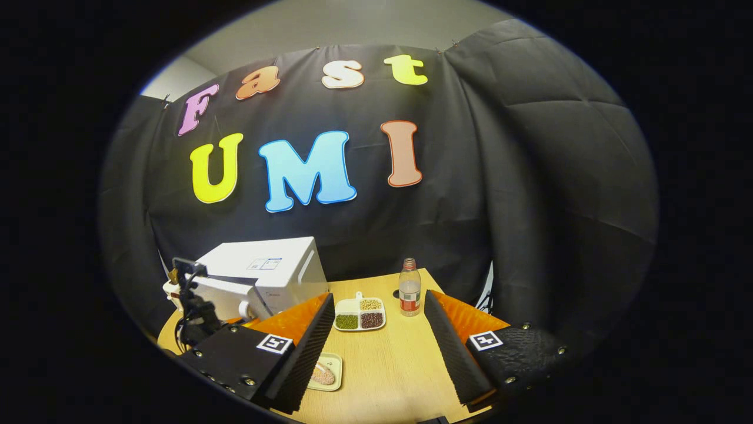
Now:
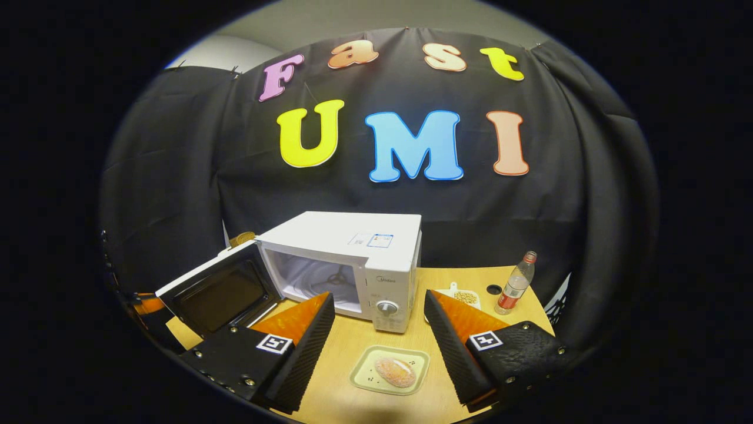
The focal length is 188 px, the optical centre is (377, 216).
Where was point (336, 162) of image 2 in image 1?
[240, 195]
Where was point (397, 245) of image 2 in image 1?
[282, 266]
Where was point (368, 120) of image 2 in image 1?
[261, 151]
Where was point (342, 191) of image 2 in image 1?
[248, 220]
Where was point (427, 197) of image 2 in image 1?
[325, 219]
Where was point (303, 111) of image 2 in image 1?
[210, 146]
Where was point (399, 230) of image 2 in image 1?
[288, 253]
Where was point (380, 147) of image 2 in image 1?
[272, 177]
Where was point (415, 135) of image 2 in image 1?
[305, 161]
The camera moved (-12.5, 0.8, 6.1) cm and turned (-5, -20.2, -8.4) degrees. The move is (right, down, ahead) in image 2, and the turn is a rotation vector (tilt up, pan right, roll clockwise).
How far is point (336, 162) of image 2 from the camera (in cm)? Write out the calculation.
Same point in image 1: (240, 195)
Lens distortion: too large to triangulate
Depth by eye ≈ 63.8 cm
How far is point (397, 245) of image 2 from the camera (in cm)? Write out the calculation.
Same point in image 1: (282, 266)
Lens distortion: too large to triangulate
Depth by eye ≈ 37.4 cm
